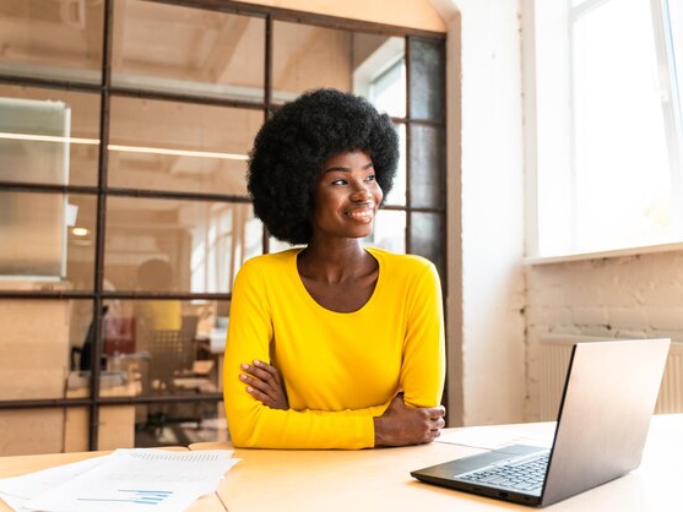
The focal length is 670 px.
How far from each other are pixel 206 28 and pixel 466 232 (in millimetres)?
1510

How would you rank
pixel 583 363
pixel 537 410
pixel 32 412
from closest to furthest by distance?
1. pixel 583 363
2. pixel 32 412
3. pixel 537 410

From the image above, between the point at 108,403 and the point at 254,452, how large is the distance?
167cm

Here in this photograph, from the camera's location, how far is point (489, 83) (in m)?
3.27

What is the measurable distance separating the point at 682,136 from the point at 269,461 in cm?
218

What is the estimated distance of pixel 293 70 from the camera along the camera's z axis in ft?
10.1

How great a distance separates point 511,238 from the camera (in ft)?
10.7

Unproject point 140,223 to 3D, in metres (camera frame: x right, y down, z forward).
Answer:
(-0.84, -0.14, 2.77)

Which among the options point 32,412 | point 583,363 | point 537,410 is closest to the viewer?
point 583,363

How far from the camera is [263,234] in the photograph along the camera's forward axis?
2943mm

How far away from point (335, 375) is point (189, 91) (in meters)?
1.74

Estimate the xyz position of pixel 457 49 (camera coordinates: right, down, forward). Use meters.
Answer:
(0.57, -1.01, 3.26)

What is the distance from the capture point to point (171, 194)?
2.83 metres

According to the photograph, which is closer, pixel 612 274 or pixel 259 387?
pixel 259 387

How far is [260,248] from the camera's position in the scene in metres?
2.93

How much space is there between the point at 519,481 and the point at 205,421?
211 centimetres

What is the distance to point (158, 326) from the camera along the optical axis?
276cm

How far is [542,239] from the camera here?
10.4 ft

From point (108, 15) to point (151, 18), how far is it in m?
0.18

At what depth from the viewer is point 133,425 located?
272 cm

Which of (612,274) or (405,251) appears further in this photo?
(405,251)

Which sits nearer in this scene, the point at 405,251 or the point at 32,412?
the point at 32,412

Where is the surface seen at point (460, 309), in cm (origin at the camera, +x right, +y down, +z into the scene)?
(56, 25, 316)
